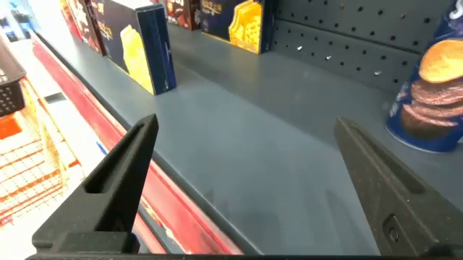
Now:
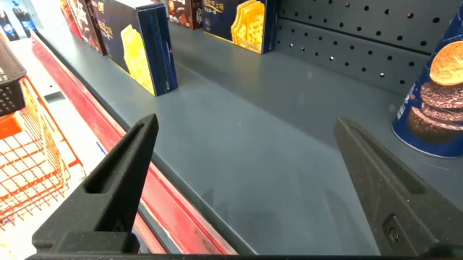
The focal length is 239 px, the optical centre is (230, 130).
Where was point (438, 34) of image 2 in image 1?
[428, 34]
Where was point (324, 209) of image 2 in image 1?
[319, 202]
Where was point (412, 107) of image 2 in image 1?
[404, 105]
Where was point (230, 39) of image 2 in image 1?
[228, 39]
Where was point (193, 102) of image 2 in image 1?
[192, 101]
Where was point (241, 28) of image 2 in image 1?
[238, 29]
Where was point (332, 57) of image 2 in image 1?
[328, 57]
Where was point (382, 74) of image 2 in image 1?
[376, 73]
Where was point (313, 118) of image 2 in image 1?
[309, 116]
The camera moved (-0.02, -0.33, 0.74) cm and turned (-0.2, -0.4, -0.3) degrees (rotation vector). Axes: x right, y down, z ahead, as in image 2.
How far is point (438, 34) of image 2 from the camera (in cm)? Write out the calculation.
Match in image 1: (428, 34)
Lens distortion: small
Corrected for the turn = (428, 34) rotated by (0.2, 0.4, 0.3) degrees = (432, 34)
Disparity in x = 432 - 438 = -6 px, too small to triangulate
Depth by eye: about 29.6 cm
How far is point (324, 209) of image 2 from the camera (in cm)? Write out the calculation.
Match in image 1: (319, 202)
Lens distortion: small
Corrected for the turn = (319, 202) rotated by (0.2, 0.4, 0.3) degrees = (320, 202)
Disparity in y = 202 - 209 = -7 px, too small to triangulate
Depth by eye: about 20.1 cm
